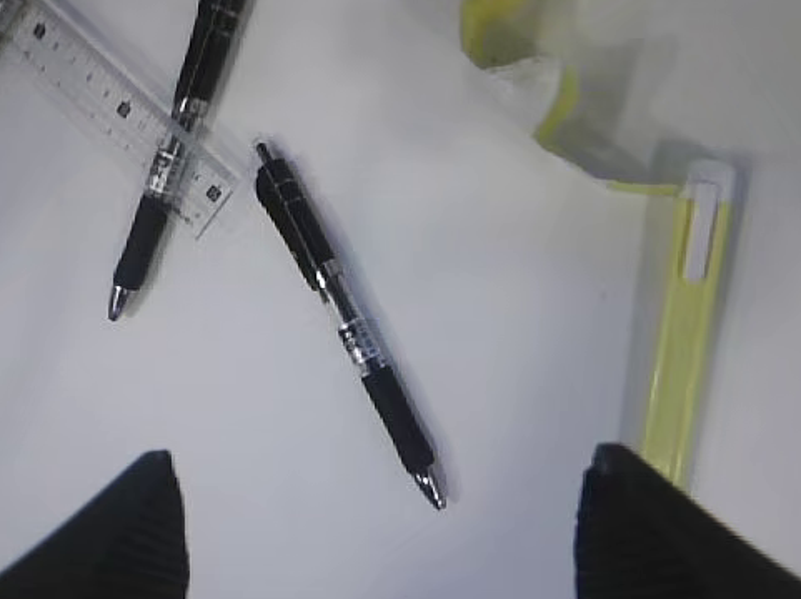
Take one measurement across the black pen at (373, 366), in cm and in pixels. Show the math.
Actual size ~ 14.1 cm
Endpoints: (258, 153), (442, 491)
Size in pixels = sqrt((442 - 258)**2 + (491 - 153)**2) = 385 px
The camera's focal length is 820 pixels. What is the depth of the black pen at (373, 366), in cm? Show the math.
Distance from the camera = focal length * actual size / size in pixels = 820 * 14.1 / 385 = 30.0 cm
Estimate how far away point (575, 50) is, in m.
0.269
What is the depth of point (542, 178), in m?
0.276
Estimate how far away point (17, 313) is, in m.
0.355
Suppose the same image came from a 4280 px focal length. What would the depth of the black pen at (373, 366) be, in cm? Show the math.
Distance from the camera = focal length * actual size / size in pixels = 4280 * 14.1 / 385 = 156.7 cm
